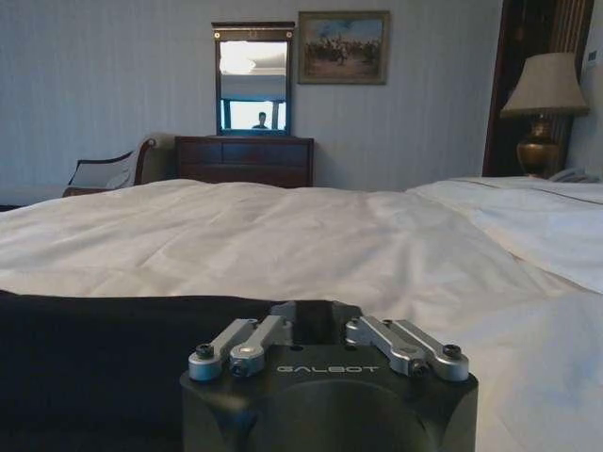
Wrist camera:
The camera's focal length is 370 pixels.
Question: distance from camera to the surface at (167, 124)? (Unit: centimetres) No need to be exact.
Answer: 356

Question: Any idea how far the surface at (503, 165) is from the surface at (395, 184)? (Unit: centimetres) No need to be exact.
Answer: 94

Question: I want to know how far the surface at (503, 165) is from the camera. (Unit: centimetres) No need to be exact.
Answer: 323

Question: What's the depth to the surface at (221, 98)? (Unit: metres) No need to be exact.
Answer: 3.44

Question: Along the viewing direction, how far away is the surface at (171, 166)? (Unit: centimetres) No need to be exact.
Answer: 333

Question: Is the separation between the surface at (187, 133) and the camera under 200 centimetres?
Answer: no

